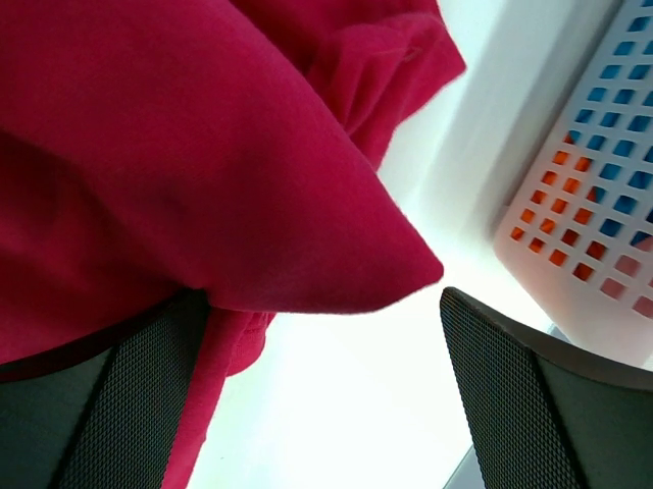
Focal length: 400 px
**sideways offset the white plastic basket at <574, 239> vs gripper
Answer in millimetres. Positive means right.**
+112

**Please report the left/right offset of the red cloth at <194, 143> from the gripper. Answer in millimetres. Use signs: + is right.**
-31

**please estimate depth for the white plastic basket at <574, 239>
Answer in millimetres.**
175

